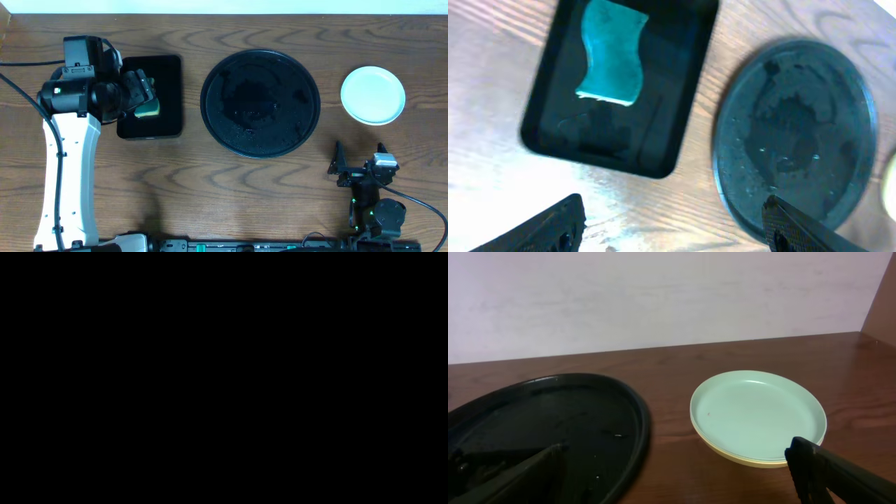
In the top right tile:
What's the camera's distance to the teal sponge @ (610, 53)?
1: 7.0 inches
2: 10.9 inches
2
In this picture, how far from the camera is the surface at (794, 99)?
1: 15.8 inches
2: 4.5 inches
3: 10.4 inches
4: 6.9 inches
1
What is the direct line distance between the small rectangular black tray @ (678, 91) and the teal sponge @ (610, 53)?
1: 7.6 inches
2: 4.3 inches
2
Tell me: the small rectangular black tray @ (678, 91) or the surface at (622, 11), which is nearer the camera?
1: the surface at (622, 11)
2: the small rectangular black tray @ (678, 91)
1
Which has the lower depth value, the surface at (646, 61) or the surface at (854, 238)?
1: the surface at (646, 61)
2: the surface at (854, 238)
1
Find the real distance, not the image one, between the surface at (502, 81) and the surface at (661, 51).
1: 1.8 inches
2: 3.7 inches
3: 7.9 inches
3
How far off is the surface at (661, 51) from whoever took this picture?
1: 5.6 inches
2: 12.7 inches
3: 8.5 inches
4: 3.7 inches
2
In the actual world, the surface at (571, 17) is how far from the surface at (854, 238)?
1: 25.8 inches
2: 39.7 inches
1
